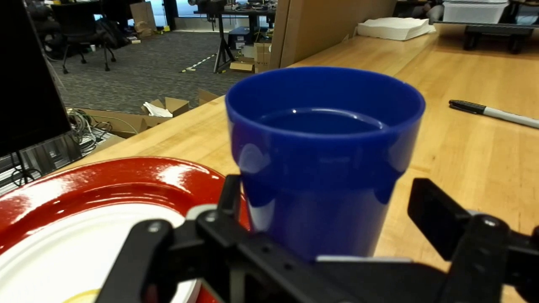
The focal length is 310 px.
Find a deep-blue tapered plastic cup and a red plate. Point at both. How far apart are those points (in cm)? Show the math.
Deep-blue tapered plastic cup: at (324, 120), depth ≈ 18.9 cm
Red plate: at (177, 184), depth ≈ 29.5 cm
Difference across the image ≈ 13.2 cm
Depth difference = 29.5 − 18.9 = 10.6 cm
Distance = √(difference across the image² + depth difference²) = √(13.2² + 10.6²) = 16.9 cm
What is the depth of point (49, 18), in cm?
430.3
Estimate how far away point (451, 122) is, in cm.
46.7
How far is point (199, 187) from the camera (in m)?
0.289
